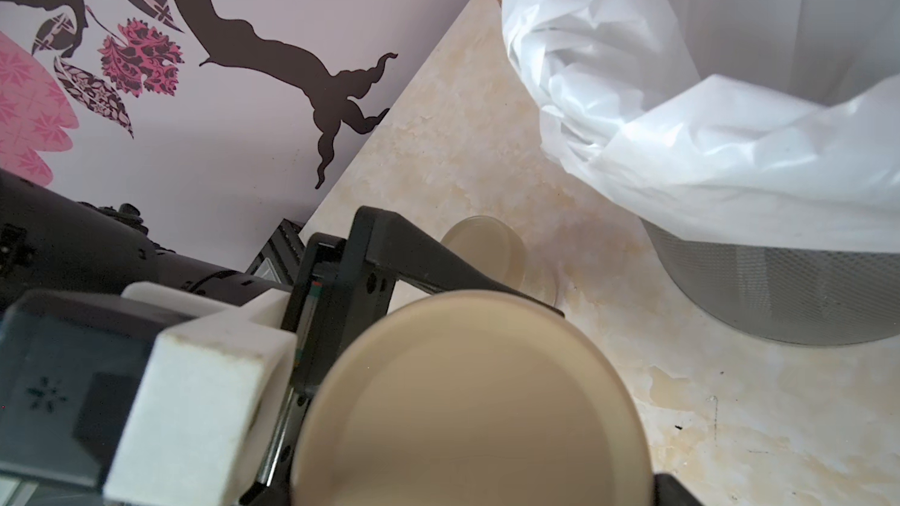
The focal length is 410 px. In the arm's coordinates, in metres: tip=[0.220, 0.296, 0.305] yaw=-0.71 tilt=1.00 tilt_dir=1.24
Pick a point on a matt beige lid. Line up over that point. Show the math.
Matt beige lid: at (474, 480)
Where the gripper would land: (476, 503)
Gap right in the image: about 0.002 m
Gap up in the image: about 0.005 m
Image right, in the arm's axes = (cos(yaw), sin(yaw)) = (cos(-0.71), sin(-0.71)) = (0.758, -0.652)
Image up, in the arm's axes = (-sin(yaw), cos(yaw)) = (0.652, 0.758)
Move = gap right * image right + gap up * image up = 0.002 * (0.758, -0.652) + 0.005 * (0.652, 0.758) = (0.005, 0.002) m
Goal = tip + move = (0.220, 0.296) + (0.005, 0.002) = (0.225, 0.298) m
Distance to move = sqrt(0.005^2 + 0.002^2) = 0.005 m
Lined up before moving (within 0.02 m)? 0.005 < 0.02, so yes
